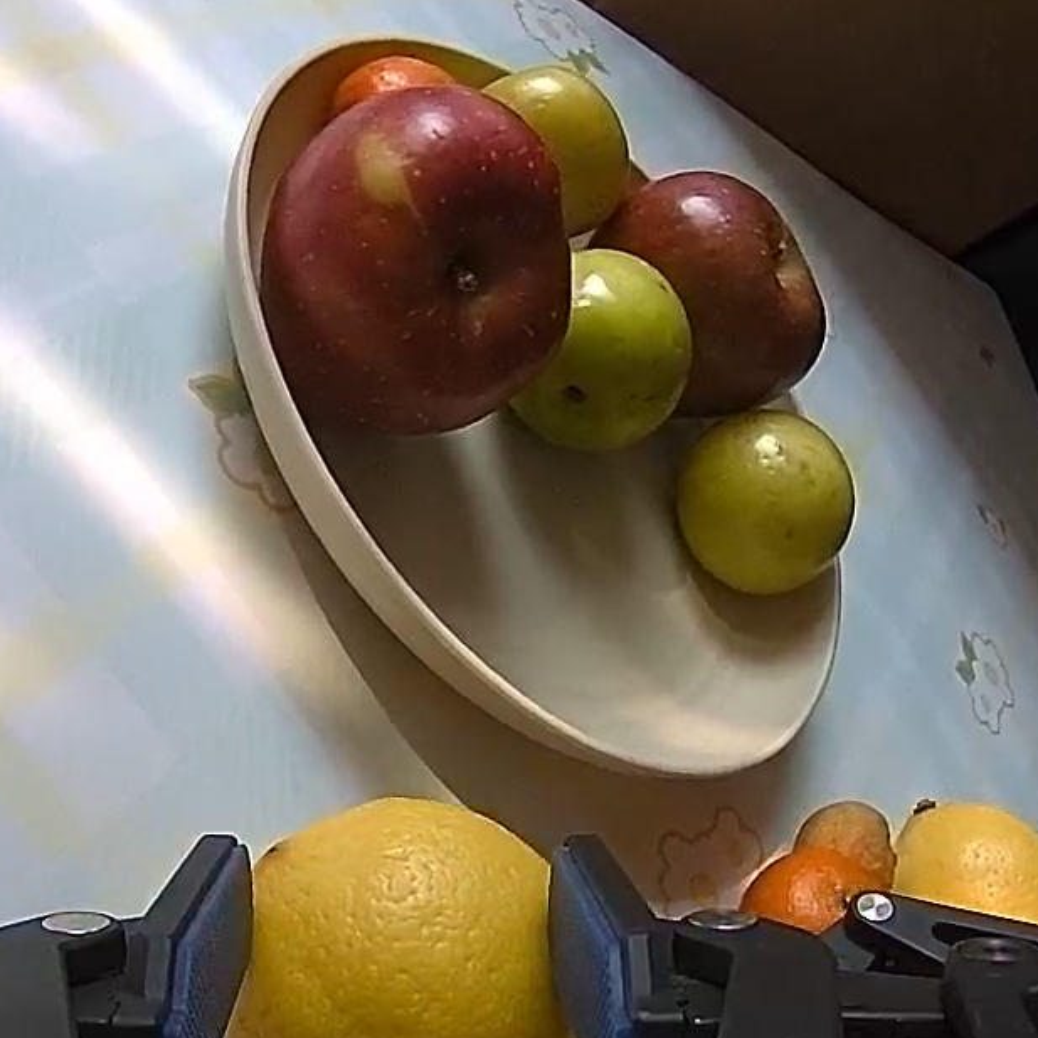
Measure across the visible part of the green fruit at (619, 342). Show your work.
True size ≈ 4.5 cm
Endpoints: (574, 448), (652, 267)
Size in pixels = √((652 − 574)² + (448 − 267)²) = 197 px
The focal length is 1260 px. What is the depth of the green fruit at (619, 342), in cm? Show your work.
Depth = focal length × true size ÷ size in pixels = 1260 × 4.5 ÷ 197 = 28.8 cm
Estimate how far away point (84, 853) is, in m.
0.19
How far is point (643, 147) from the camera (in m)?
0.42
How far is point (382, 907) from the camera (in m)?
0.14
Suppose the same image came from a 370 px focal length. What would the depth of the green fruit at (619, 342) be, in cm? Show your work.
Depth = focal length × true size ÷ size in pixels = 370 × 4.5 ÷ 197 = 8.5 cm
